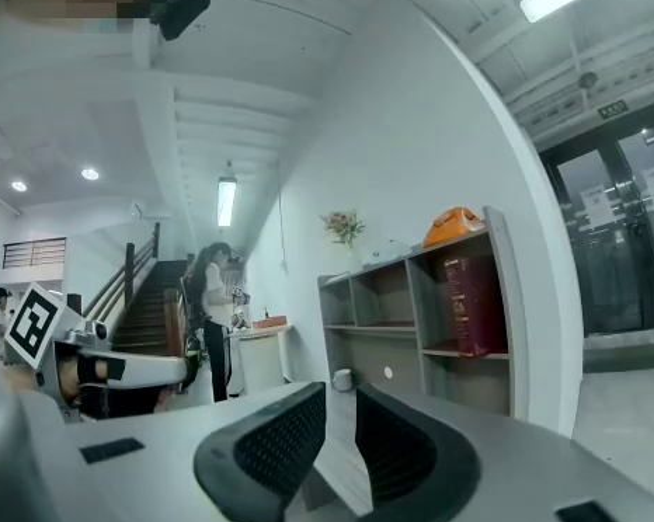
<question>How far into the scene is the book at <472, 305>, counting from the camera?
[A] 0.39 metres [B] 0.64 metres</question>
<answer>A</answer>
<question>Compare the depth of the spot at pixel <451, 305> and the spot at pixel <239, 91>; which is closer to the camera?
[A] the spot at pixel <239, 91> [B] the spot at pixel <451, 305></question>
<answer>B</answer>
<question>Find the depth of the spot at pixel <354, 191>.
[A] 1.76 metres [B] 0.65 metres [C] 2.89 metres [D] 1.07 metres</question>
<answer>D</answer>
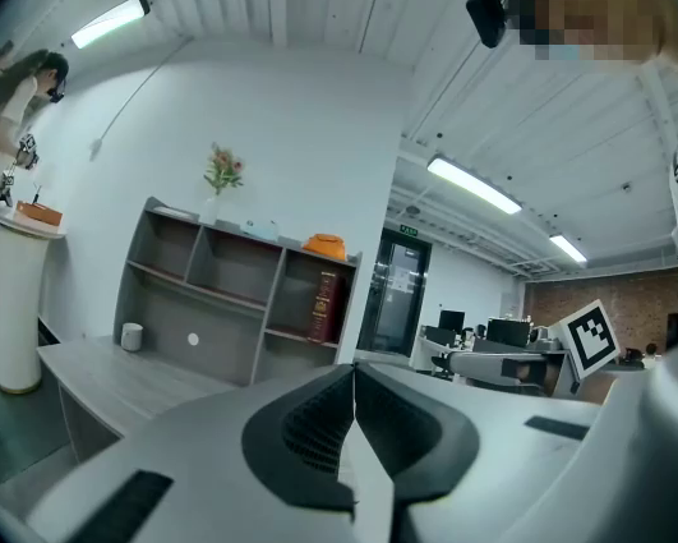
<question>How far into the scene is the spot at pixel <409, 348>, counting from the camera?
[A] 3.58 metres [B] 2.43 metres</question>
<answer>A</answer>
<question>Compare the depth of the book at <323, 307> and the spot at pixel <384, 249>; which is closer to the camera?
[A] the book at <323, 307> [B] the spot at pixel <384, 249></question>
<answer>A</answer>
<question>Find the depth of the spot at pixel <456, 215>.
[A] 2.67 metres [B] 1.73 metres</question>
<answer>A</answer>
